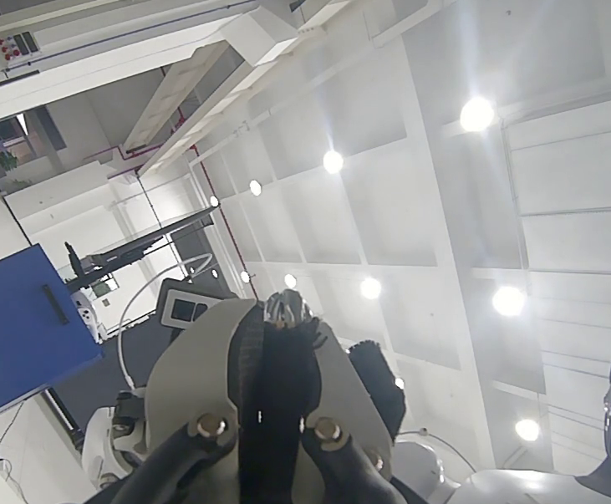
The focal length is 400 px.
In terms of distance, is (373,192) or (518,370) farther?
(373,192)

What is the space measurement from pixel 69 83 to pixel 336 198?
10.760ft

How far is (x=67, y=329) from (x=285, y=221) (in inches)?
201.65

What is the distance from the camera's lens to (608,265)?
10.452 ft

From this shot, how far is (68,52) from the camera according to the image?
415.2 centimetres

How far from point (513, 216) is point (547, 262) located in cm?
46.2

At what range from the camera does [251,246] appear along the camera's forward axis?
7.153 meters

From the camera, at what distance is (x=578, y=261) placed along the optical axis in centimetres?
334.6

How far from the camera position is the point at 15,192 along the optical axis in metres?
6.120

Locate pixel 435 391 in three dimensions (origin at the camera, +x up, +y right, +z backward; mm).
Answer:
(-1665, 1583, -4811)

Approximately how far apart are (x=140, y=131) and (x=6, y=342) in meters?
6.706

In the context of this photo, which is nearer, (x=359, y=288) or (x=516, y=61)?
(x=516, y=61)

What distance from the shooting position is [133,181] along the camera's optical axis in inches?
276.93

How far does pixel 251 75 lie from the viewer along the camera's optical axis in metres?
5.054

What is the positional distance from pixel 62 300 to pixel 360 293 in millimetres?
4504

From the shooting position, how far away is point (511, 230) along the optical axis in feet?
12.053

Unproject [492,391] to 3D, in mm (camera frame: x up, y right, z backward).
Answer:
(-1407, 1914, -4111)

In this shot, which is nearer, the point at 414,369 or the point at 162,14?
the point at 162,14

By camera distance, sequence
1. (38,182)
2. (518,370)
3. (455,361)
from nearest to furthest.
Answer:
(518,370) < (455,361) < (38,182)

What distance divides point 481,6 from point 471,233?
1.743 m

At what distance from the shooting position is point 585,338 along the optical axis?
344.0 cm

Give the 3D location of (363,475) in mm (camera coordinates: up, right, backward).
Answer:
(-45, 12, -76)

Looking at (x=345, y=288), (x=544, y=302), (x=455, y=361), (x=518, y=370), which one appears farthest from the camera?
(x=345, y=288)
